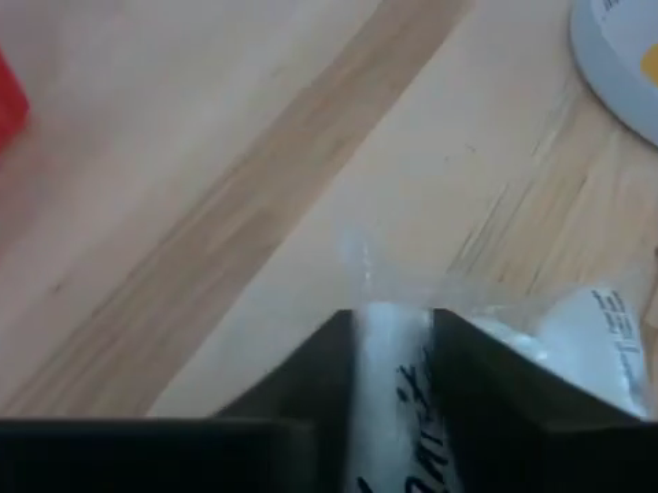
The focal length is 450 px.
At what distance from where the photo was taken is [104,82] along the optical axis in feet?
0.47

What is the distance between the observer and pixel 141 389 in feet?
0.37

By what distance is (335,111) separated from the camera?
14.2 centimetres

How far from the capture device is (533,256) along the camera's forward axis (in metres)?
0.13

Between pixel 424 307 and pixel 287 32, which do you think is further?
pixel 287 32

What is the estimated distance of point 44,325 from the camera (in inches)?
4.64

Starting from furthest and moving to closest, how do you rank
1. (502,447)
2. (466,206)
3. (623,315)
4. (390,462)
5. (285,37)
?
(285,37)
(466,206)
(623,315)
(390,462)
(502,447)

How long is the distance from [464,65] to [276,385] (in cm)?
13.0

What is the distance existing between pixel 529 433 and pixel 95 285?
0.11m

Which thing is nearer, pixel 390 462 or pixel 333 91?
pixel 390 462

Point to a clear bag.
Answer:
[575,349]

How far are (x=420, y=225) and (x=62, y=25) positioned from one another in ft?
0.44

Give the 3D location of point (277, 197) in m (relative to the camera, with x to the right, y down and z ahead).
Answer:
(-0.015, -0.014, 0.132)

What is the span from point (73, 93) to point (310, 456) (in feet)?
0.46

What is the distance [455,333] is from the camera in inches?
3.46

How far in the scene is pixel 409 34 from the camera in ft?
0.51

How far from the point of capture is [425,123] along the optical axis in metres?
0.14

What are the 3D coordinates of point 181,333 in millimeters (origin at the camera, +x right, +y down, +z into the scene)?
(-38, 23, 118)
